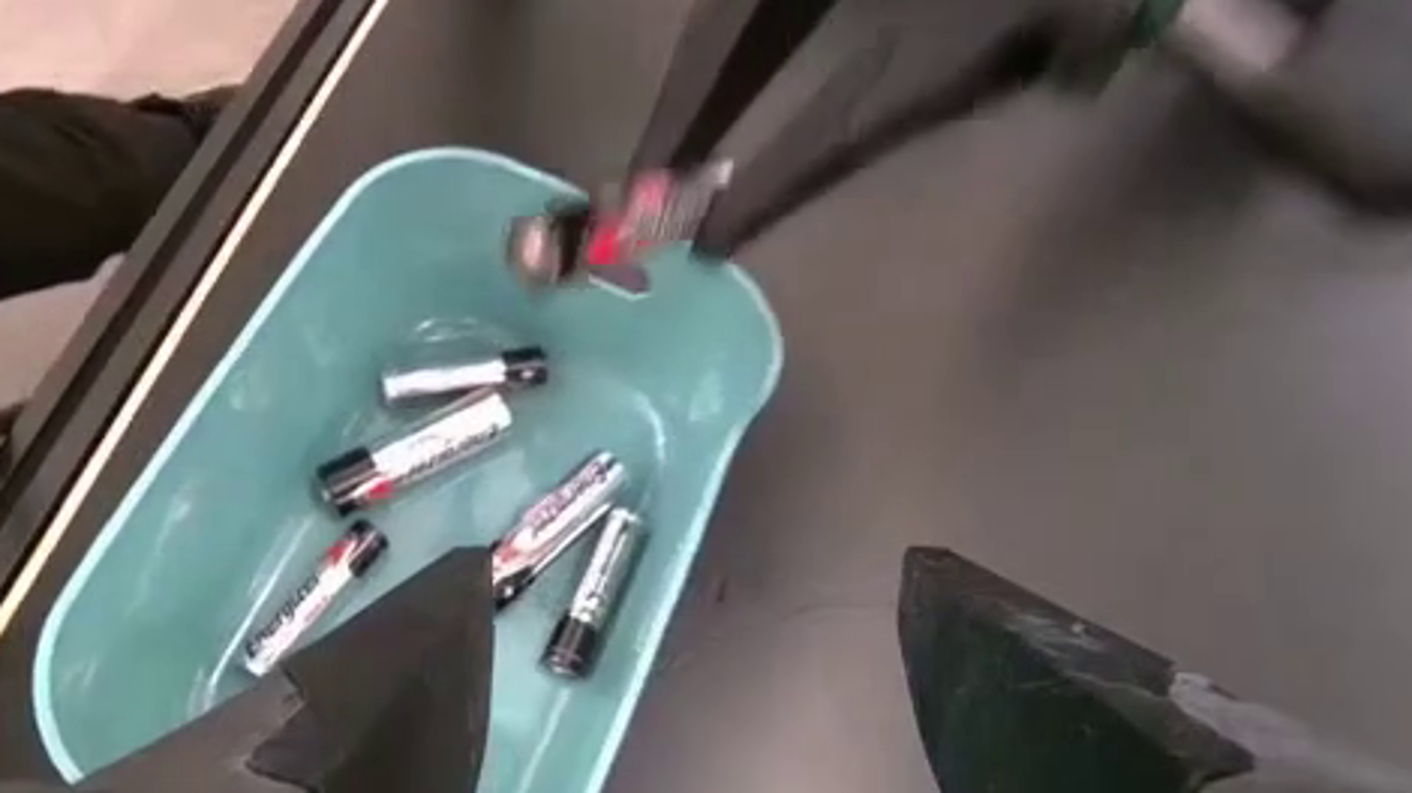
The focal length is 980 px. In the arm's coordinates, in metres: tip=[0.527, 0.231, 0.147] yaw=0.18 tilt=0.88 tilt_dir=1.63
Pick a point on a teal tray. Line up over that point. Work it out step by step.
Teal tray: pixel (398, 289)
Going straight down, the gripper lands at: (572, 780)
Gap right in the picture ≈ -0.049 m
Gap up in the picture ≈ 0.118 m
Picture right, in the arm's axes = (cos(yaw), sin(yaw)) = (cos(0.18), sin(0.18)) = (0.984, 0.179)
Picture up, in the arm's axes = (-sin(yaw), cos(yaw)) = (-0.179, 0.984)
Move = gap right * picture right + gap up * picture up = -0.049 * (0.984, 0.179) + 0.118 * (-0.179, 0.984) = (-0.069, 0.107) m
Target = tip + move = (0.527, 0.231) + (-0.069, 0.107) = (0.458, 0.338) m
Distance to move = sqrt((-0.069)^2 + 0.107^2) = 0.127 m
Lined up before moving (within 0.02 m)? 0.127 >= 0.02, so no
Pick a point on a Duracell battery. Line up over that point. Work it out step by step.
Duracell battery: pixel (365, 476)
Going straight down, the gripper lands at: (572, 780)
Gap right in the picture ≈ -0.052 m
Gap up in the picture ≈ 0.070 m
Picture right, in the arm's axes = (cos(yaw), sin(yaw)) = (cos(0.18), sin(0.18)) = (0.984, 0.179)
Picture up, in the arm's axes = (-sin(yaw), cos(yaw)) = (-0.179, 0.984)
Move = gap right * picture right + gap up * picture up = -0.052 * (0.984, 0.179) + 0.070 * (-0.179, 0.984) = (-0.064, 0.060) m
Target = tip + move = (0.527, 0.231) + (-0.064, 0.060) = (0.463, 0.291) m
Distance to move = sqrt((-0.064)^2 + 0.060^2) = 0.088 m
Lined up before moving (within 0.02 m)? 0.088 >= 0.02, so no
